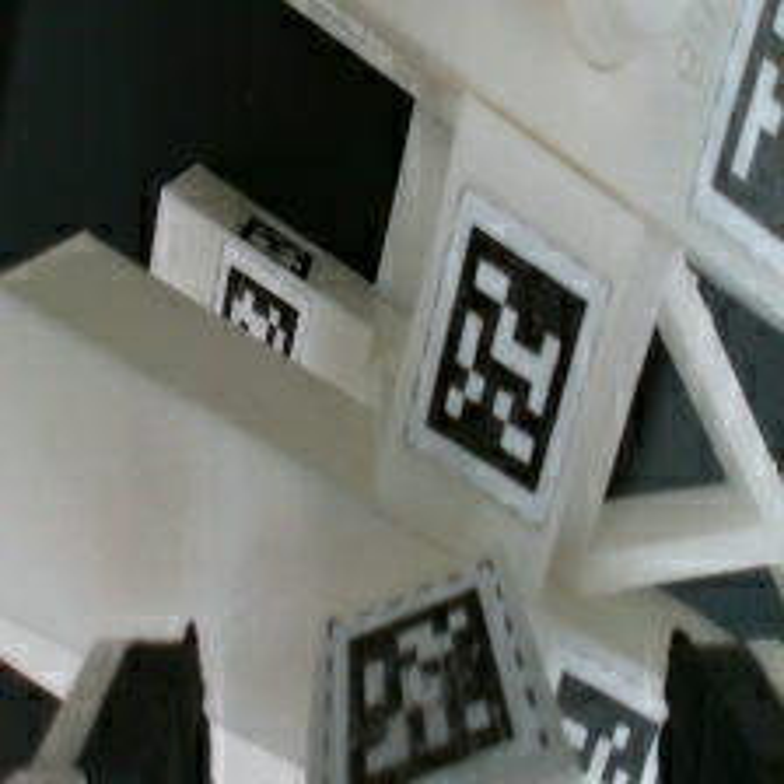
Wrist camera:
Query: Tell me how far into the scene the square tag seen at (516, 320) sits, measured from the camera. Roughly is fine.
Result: Depth: 9 cm.
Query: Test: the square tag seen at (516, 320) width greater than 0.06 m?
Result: no
